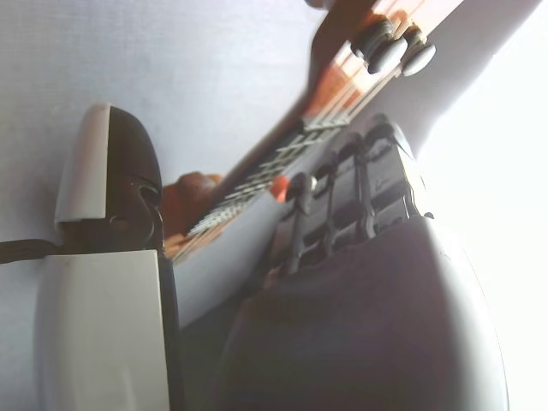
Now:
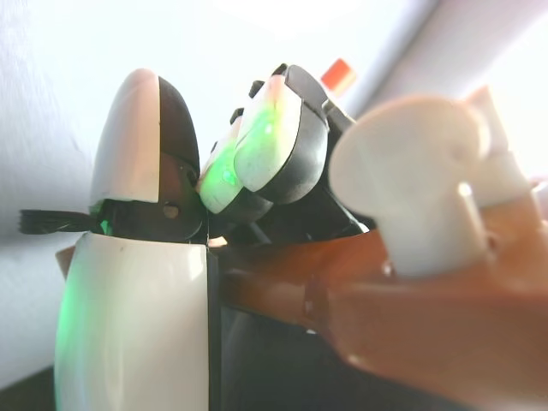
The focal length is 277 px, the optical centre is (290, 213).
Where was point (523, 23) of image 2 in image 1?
[502, 28]
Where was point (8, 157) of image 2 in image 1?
out of view
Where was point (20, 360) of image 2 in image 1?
out of view
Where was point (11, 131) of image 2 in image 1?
out of view
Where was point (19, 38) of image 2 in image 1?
out of view
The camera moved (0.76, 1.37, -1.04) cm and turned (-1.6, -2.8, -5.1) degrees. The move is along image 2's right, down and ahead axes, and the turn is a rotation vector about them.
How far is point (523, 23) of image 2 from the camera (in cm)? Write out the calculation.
Match in image 1: (502, 28)
Lens distortion: too large to triangulate
Depth by eye: about 22.0 cm
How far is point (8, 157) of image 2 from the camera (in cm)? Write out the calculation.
Match in image 1: out of view, so can't triangulate
Depth by eye: about 16.0 cm
